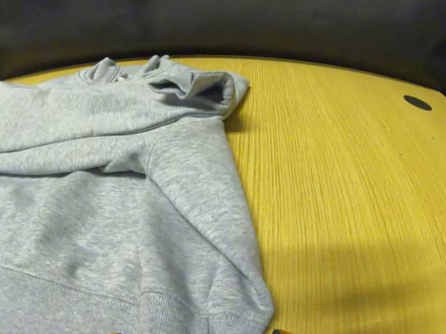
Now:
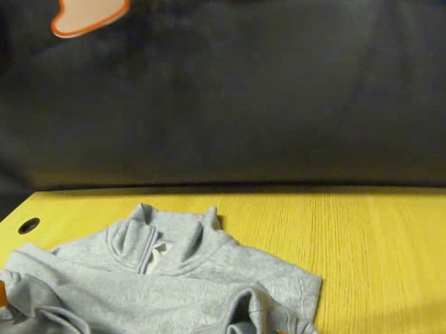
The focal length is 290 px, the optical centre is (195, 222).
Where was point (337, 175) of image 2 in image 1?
[256, 51]
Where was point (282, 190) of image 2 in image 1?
[214, 59]
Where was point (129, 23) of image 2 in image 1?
out of view
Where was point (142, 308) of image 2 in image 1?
[111, 96]
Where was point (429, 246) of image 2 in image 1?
[326, 87]
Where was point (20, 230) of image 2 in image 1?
out of view
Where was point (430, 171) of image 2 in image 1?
[332, 57]
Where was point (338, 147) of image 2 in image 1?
[258, 31]
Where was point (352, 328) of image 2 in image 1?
[268, 104]
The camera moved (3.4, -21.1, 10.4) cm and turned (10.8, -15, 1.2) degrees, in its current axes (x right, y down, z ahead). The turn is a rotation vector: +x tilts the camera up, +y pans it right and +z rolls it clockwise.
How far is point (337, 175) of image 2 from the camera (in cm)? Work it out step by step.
Match in image 1: (256, 51)
Lens distortion: too large to triangulate
Depth by eye ≈ 36.9 cm
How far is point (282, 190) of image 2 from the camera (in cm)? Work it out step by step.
Match in image 1: (214, 59)
Lens distortion: too large to triangulate
Depth by eye ≈ 40.6 cm
